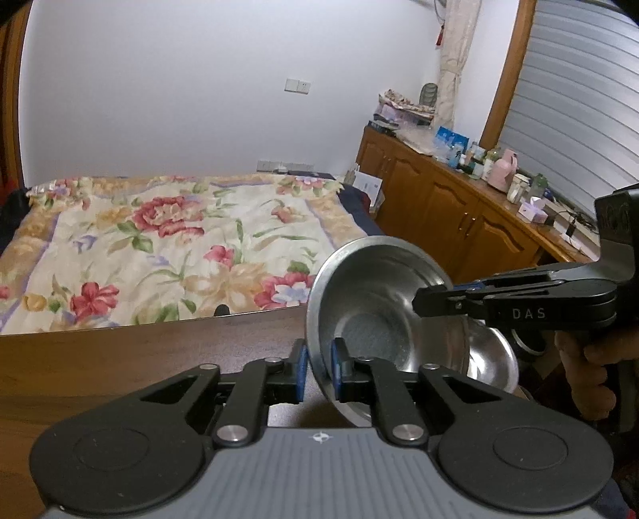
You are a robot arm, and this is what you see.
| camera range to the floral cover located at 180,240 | 81.3 centimeters |
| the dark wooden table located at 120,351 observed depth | 23.0 centimeters |
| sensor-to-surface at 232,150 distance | 180.4 centimeters |
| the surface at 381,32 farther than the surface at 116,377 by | 133.7 centimeters |
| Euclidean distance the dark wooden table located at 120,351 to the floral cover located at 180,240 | 65.3 centimeters |
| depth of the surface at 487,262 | 123.9 centimeters |
